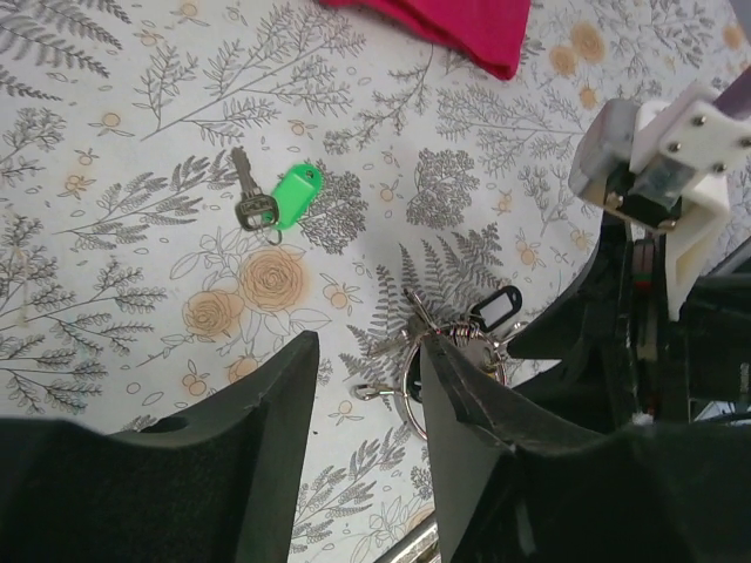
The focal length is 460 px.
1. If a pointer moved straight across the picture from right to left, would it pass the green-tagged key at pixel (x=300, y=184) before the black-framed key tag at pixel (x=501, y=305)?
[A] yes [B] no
[B]
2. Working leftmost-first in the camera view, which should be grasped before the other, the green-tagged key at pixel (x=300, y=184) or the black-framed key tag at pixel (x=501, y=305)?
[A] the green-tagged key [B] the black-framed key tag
[A]
